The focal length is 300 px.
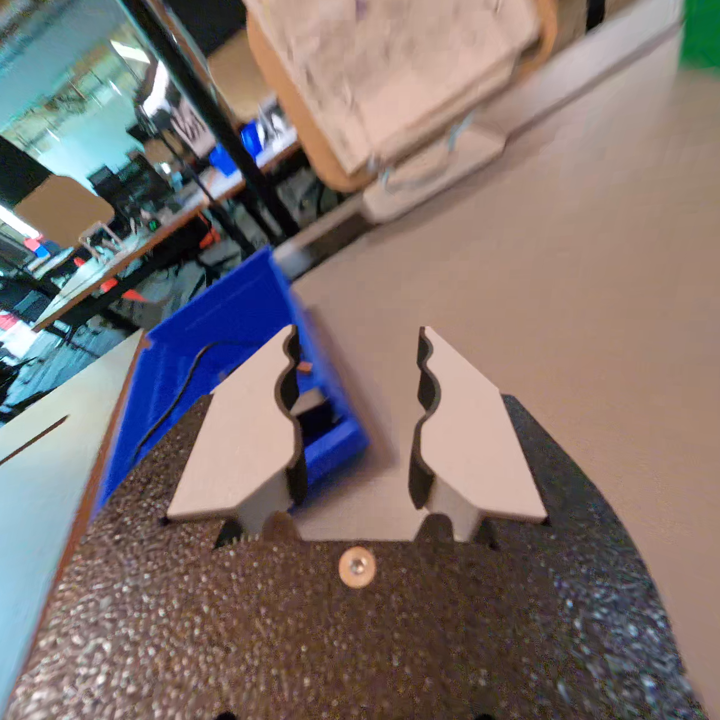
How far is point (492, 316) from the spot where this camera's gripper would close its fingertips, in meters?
0.20

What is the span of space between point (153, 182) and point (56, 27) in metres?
4.56

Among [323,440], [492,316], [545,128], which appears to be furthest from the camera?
[545,128]

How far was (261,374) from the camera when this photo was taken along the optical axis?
10.1 cm

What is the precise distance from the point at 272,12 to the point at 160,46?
1.295 ft

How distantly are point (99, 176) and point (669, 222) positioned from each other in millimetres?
3961

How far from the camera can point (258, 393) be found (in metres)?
0.09

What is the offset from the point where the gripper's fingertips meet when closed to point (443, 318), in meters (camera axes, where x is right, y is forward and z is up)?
(0.090, 0.172, 0.030)

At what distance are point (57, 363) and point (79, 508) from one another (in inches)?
186.77

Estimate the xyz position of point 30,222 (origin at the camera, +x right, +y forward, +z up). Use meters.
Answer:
(-1.524, 1.399, 0.635)

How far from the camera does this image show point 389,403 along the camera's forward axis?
29.4cm

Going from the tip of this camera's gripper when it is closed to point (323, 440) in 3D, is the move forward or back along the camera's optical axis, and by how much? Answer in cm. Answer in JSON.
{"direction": "forward", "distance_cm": 8.5}

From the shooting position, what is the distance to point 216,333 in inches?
17.49

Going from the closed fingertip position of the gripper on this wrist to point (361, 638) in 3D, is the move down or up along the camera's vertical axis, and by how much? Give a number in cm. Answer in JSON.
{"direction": "down", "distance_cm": 5.4}

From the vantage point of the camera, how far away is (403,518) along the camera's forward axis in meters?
0.23

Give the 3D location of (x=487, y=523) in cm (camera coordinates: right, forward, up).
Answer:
(2.6, 6.1, -3.3)

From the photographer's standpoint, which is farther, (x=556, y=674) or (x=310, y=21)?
(x=310, y=21)

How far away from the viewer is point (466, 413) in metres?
0.09

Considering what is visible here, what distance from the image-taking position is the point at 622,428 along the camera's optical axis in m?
0.20

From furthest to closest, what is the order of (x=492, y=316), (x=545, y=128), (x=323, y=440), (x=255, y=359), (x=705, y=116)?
(x=545, y=128), (x=705, y=116), (x=492, y=316), (x=323, y=440), (x=255, y=359)

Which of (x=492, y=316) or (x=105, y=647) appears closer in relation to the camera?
(x=105, y=647)

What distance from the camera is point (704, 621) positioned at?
142mm

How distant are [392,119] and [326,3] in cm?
14.2

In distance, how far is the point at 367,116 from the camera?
39.0 cm

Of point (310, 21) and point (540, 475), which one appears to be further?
point (310, 21)

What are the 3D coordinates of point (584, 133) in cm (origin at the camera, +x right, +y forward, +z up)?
(29.8, 40.1, 30.1)

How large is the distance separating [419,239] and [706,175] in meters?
0.28
